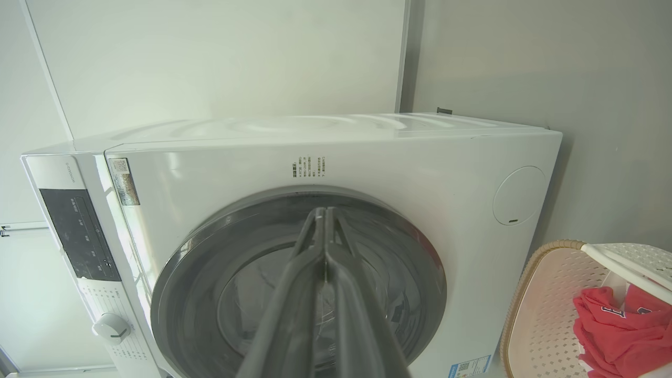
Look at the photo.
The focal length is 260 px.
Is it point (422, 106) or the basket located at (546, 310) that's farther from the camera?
point (422, 106)
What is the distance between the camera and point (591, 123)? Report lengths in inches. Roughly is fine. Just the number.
16
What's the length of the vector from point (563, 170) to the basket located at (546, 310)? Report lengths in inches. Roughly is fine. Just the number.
10
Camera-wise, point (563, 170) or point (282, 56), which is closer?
point (563, 170)
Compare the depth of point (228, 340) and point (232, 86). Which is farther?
point (232, 86)
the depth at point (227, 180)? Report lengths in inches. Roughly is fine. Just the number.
15
